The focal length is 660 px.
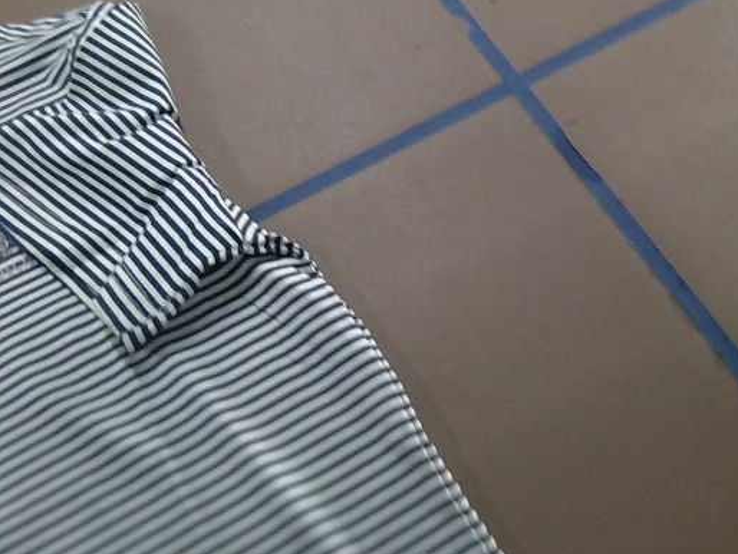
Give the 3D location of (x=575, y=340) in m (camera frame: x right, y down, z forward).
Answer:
(0.097, 0.030, 0.307)

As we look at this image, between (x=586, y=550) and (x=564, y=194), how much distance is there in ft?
0.564

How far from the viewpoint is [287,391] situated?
304mm

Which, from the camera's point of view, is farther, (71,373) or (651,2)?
(651,2)

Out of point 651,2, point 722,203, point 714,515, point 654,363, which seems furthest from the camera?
point 651,2

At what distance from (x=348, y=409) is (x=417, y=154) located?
0.474ft

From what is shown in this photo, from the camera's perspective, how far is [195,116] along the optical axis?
0.384 meters

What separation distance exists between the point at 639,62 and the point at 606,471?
229 millimetres

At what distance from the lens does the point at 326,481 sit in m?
0.284

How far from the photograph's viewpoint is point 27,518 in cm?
29.0

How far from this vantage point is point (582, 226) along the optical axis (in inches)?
13.04

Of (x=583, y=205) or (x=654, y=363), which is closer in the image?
(x=654, y=363)

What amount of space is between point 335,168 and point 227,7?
0.456 feet

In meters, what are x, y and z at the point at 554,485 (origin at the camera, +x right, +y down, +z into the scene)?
(0.080, 0.090, 0.281)

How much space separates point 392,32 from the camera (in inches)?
15.57

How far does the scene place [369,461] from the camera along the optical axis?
11.25 inches

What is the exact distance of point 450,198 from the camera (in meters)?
0.345

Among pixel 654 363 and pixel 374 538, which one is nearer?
pixel 374 538

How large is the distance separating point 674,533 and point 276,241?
22.0cm

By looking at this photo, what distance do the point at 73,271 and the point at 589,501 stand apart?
265mm

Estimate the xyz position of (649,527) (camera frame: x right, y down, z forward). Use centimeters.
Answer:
(11.8, 10.5, 27.0)

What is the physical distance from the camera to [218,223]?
33.2cm

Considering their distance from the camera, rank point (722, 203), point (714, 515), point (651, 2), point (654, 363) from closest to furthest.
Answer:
1. point (714, 515)
2. point (654, 363)
3. point (722, 203)
4. point (651, 2)
